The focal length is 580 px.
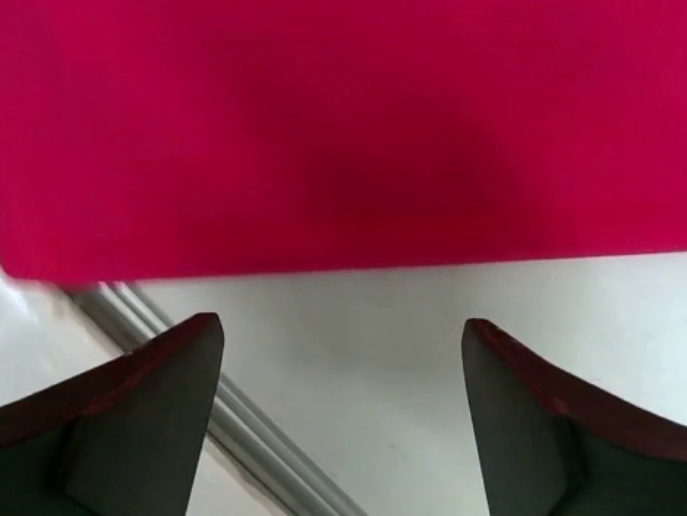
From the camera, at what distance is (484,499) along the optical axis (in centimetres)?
21.6

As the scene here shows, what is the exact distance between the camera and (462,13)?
0.142m

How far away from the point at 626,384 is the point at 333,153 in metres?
0.117

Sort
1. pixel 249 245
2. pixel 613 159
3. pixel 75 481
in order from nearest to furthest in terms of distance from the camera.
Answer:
pixel 75 481, pixel 613 159, pixel 249 245

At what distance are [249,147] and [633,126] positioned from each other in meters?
0.108

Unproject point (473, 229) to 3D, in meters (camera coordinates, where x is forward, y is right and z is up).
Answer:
(0.168, 0.038, 0.008)

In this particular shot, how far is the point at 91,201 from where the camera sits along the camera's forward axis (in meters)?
0.200

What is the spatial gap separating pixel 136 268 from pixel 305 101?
9.0 centimetres

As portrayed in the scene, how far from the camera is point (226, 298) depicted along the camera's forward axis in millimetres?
206

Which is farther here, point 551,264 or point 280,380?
point 280,380

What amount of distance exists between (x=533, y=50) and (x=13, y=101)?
0.164 metres

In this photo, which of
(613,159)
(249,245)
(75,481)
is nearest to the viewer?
(75,481)

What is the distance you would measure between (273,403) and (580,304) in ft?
0.393

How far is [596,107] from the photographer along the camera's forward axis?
0.142 meters

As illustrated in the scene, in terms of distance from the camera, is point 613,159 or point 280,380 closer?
point 613,159

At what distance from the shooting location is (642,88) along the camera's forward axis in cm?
13.7

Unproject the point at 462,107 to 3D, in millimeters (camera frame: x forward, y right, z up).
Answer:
(152, 32, 40)

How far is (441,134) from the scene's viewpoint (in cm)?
15.7

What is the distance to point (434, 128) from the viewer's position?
0.516ft

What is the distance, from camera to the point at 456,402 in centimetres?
20.0

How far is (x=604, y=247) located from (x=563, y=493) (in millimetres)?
99

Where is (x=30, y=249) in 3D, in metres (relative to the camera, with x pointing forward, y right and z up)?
(0.214, -0.115, 0.003)
